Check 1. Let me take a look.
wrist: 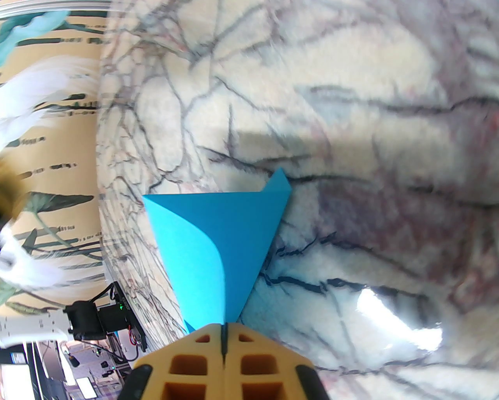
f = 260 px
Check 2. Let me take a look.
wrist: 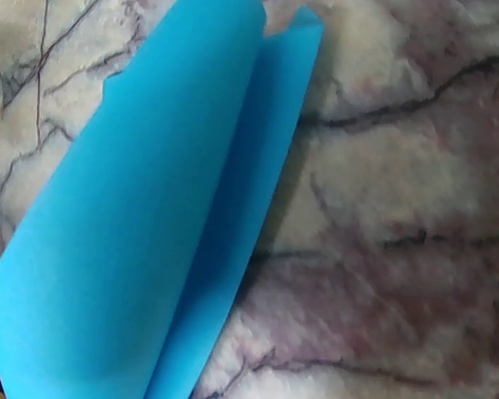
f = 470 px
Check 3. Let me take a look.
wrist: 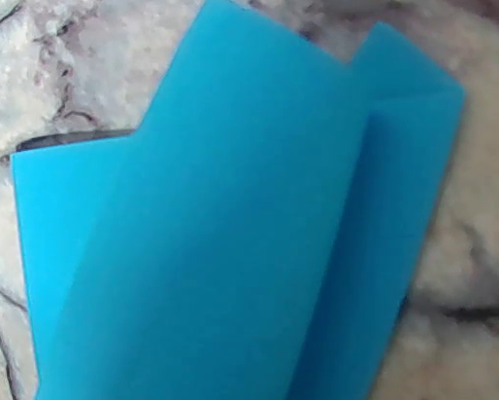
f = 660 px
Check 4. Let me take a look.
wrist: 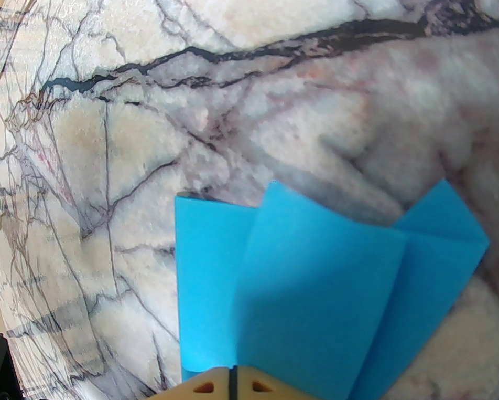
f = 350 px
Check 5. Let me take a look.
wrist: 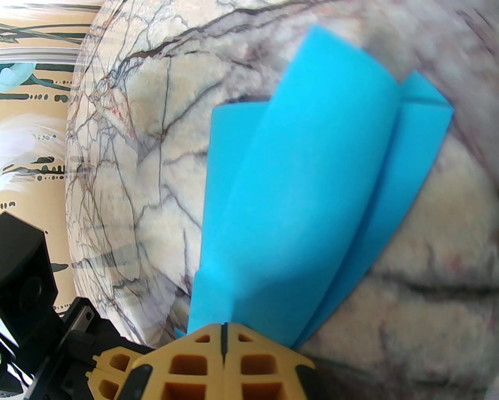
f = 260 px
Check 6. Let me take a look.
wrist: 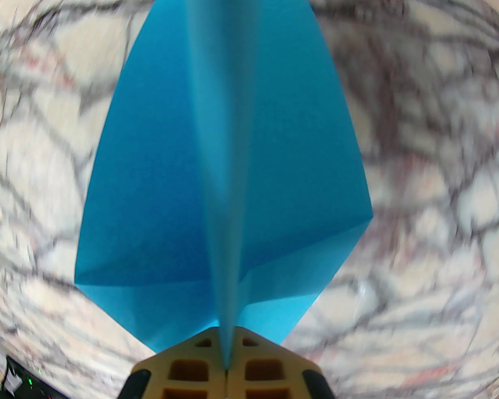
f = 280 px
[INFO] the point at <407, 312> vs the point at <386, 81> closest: The point at <386, 81>.
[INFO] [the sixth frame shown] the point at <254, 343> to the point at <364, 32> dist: 14.9 centimetres.
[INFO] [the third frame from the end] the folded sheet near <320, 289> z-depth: 7.1 centimetres.
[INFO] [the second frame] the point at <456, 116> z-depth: 9.1 centimetres.
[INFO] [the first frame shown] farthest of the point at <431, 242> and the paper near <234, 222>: The paper near <234, 222>.
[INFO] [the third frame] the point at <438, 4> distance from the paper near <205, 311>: 4.6 centimetres.
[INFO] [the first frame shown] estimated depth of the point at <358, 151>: 9.1 centimetres.
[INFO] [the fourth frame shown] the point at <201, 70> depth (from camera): 9.1 centimetres.
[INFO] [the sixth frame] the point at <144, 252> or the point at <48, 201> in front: The point at <144, 252>.
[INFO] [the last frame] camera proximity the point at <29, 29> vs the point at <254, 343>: The point at <254, 343>.
